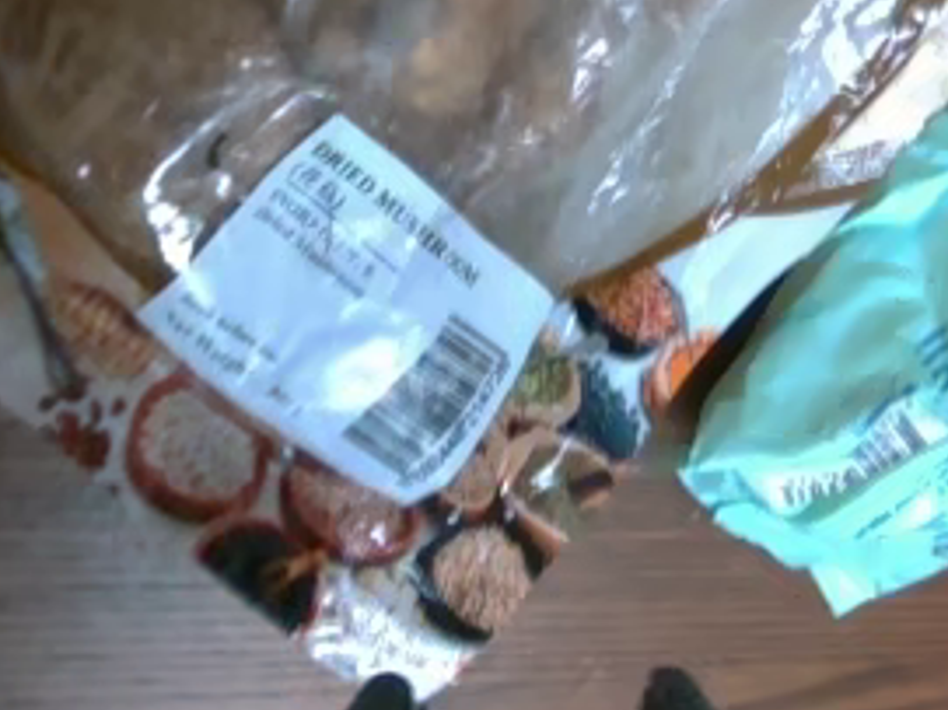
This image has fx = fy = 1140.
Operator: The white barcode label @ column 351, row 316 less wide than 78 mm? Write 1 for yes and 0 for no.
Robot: 1
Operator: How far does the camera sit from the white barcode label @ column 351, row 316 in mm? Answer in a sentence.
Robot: From where the picture was taken, the white barcode label @ column 351, row 316 is about 156 mm away.
